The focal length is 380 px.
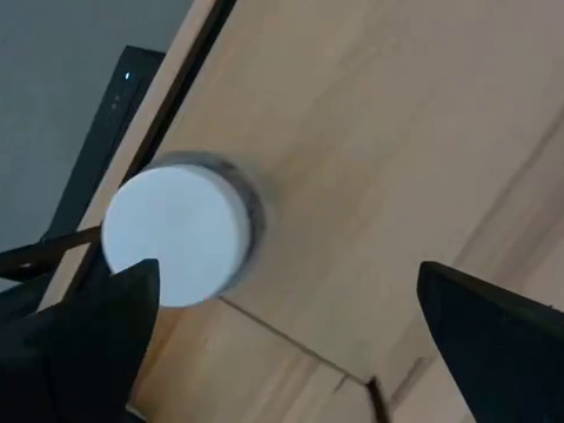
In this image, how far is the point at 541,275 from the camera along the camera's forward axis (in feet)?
0.913

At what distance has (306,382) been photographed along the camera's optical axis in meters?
0.296

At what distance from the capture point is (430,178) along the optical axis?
9.11 inches

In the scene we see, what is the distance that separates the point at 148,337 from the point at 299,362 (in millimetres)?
223

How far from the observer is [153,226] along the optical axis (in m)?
0.125

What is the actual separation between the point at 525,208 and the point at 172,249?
10.05 inches

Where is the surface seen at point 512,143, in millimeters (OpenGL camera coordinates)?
(135, 39, -228)

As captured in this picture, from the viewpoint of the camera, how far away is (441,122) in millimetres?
228

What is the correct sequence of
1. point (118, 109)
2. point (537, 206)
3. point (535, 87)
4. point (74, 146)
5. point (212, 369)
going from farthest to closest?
point (74, 146) → point (118, 109) → point (212, 369) → point (537, 206) → point (535, 87)

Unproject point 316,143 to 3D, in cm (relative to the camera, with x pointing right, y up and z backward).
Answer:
(2.1, 4.1, -23.2)

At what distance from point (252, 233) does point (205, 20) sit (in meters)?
0.167

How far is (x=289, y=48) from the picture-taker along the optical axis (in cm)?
22.6

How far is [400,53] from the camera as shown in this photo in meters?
0.224

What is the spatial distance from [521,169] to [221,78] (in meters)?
0.213

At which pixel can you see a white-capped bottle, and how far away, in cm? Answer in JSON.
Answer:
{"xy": [178, 233], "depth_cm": 12.5}

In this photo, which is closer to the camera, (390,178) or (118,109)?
(390,178)

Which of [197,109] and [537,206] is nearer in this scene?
[197,109]

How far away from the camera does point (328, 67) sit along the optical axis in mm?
226
